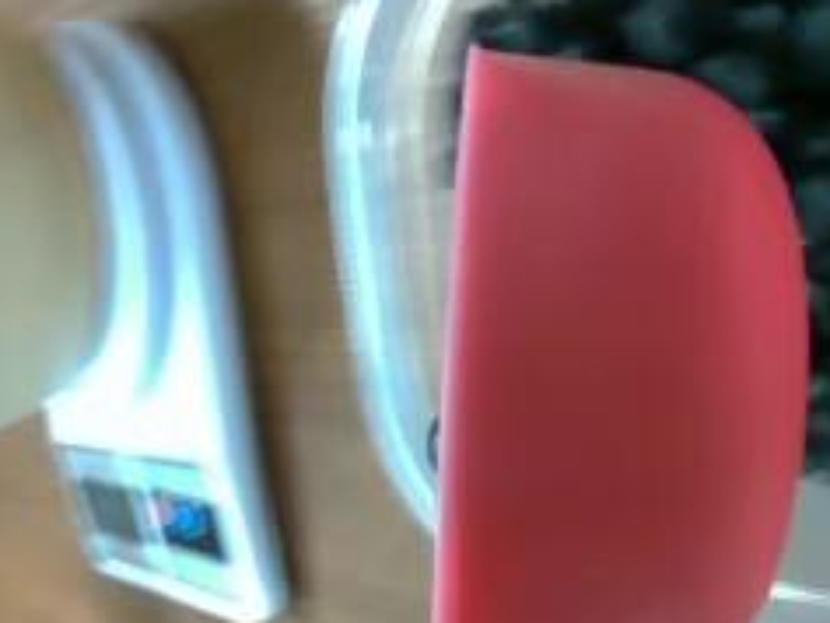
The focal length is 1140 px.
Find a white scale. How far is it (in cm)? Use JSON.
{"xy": [155, 432], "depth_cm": 42.0}
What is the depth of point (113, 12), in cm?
42.9
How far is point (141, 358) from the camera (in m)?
0.392
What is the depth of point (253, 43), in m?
0.360
